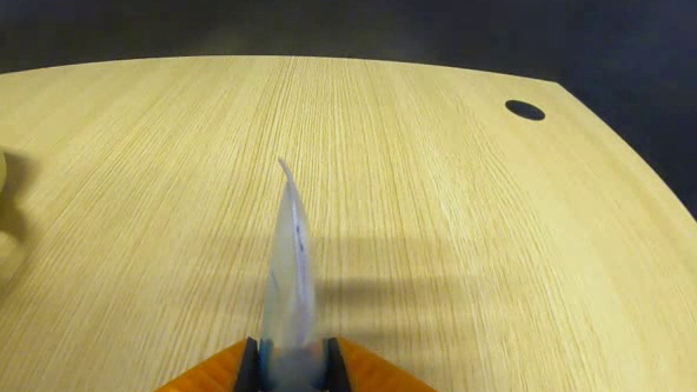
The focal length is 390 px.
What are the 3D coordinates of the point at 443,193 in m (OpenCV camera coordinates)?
(0.080, -0.002, 0.311)

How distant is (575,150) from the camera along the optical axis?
15.54 inches

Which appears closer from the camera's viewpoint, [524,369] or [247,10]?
[524,369]

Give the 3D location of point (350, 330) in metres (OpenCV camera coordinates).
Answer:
(0.003, 0.086, 0.205)

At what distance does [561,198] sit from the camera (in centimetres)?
32.0

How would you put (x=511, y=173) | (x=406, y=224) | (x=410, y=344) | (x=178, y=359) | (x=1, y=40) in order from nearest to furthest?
1. (x=178, y=359)
2. (x=410, y=344)
3. (x=406, y=224)
4. (x=511, y=173)
5. (x=1, y=40)

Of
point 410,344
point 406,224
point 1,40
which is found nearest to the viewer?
point 410,344

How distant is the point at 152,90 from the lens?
0.424 meters

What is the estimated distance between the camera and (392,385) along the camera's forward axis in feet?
0.367

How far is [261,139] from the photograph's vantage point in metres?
0.352

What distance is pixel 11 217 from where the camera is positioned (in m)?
0.226

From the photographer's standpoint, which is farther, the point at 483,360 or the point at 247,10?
the point at 247,10

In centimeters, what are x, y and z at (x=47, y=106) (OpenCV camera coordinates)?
(-40.3, -13.8, 38.3)

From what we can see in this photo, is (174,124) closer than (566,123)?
Yes

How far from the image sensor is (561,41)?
1.645 feet

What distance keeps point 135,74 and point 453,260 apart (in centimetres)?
50.3

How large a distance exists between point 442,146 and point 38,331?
1.248 feet

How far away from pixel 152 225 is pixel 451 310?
216 mm

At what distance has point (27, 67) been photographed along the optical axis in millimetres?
465

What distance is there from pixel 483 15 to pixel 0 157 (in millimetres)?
618

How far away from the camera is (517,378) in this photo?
182mm

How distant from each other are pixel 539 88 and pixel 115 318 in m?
0.637

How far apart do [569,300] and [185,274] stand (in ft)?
0.863
